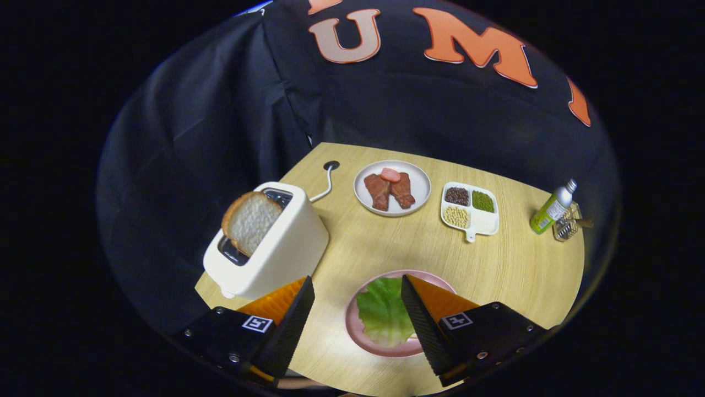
**Question:** Would tapping the white tray located at [483, 225] from the right move it closer to the middle of the image?
**Answer:** yes

**Question:** Should the operator aim the camera further left or right to frame the white tray located at [483, 225] in the middle?
**Answer:** right

